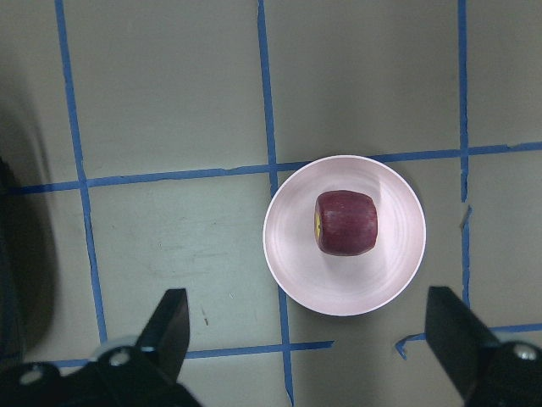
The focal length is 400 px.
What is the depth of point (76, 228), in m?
0.500
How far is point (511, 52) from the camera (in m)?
0.477
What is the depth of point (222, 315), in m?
0.516
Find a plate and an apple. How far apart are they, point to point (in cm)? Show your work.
Plate: at (330, 284), depth ~ 50.3 cm
Apple: at (345, 214), depth ~ 42.2 cm
Offset across the image ~ 9.2 cm
Depth offset = 50.3 - 42.2 = 8.1 cm
Distance = sqrt(offset across the image**2 + depth offset**2) = sqrt(9.2**2 + 8.1**2) = 12.3 cm
